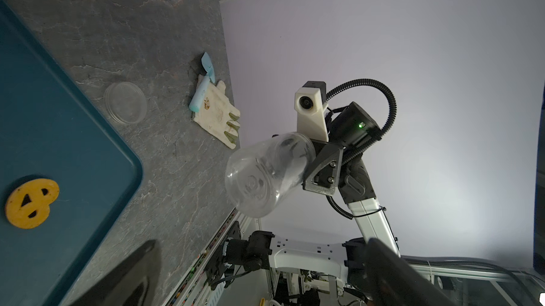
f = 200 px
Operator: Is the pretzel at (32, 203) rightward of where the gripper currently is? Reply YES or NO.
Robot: NO
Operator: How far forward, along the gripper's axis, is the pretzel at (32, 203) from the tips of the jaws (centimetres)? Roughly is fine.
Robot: 10
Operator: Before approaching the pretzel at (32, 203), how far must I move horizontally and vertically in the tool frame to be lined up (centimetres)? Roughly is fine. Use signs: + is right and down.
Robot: (-24, 7)
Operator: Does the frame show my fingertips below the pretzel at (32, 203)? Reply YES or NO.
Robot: YES
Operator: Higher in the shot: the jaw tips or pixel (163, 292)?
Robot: the jaw tips
